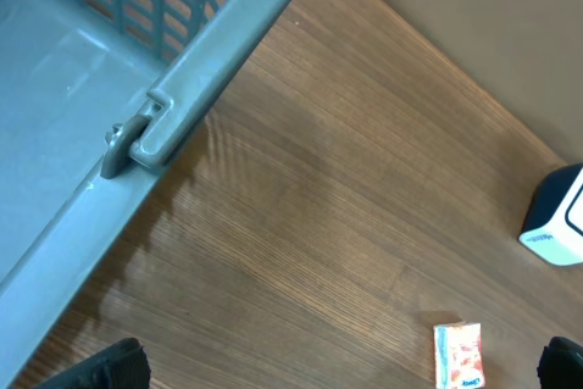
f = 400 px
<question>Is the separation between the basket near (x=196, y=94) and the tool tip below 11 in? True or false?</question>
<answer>True.</answer>
